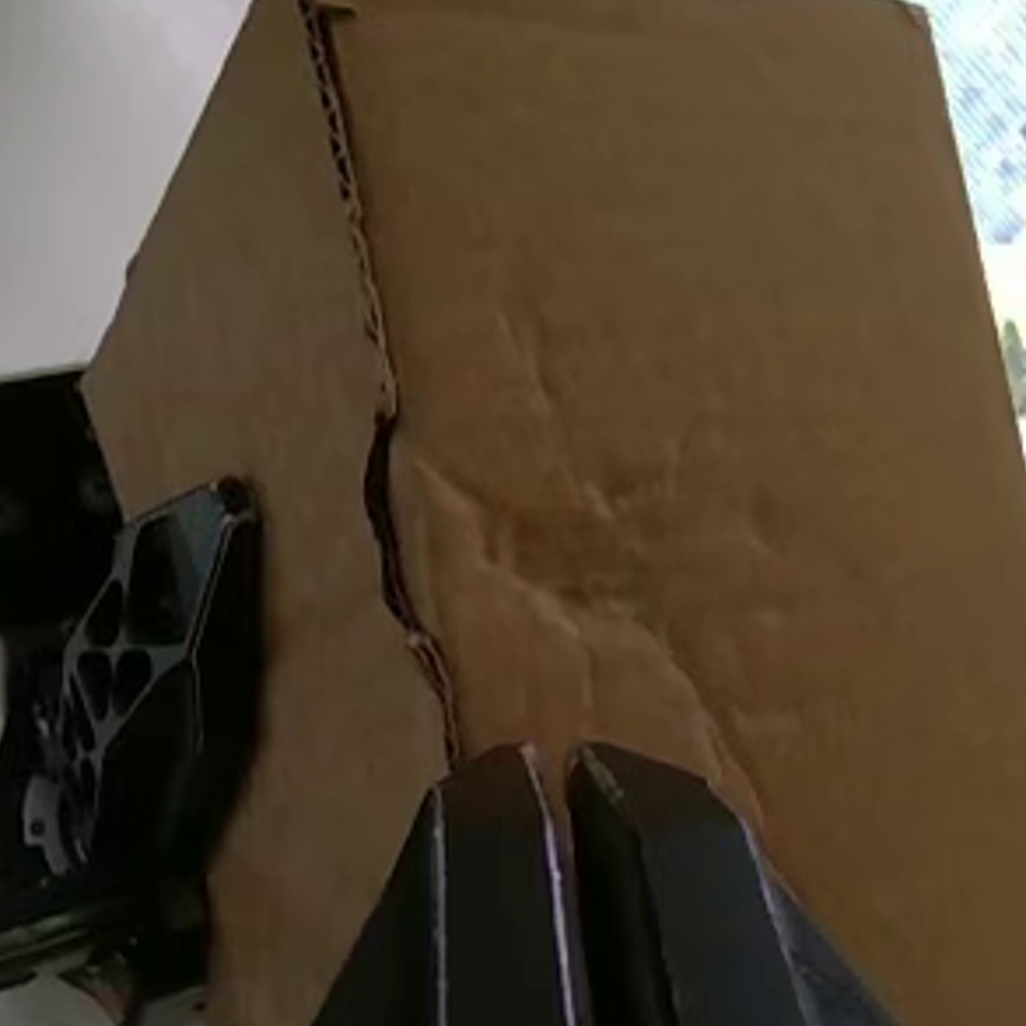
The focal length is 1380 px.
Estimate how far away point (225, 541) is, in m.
0.139
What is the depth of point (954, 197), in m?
0.138
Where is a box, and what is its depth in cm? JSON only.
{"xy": [558, 271], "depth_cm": 11.4}
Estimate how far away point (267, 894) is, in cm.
15.9
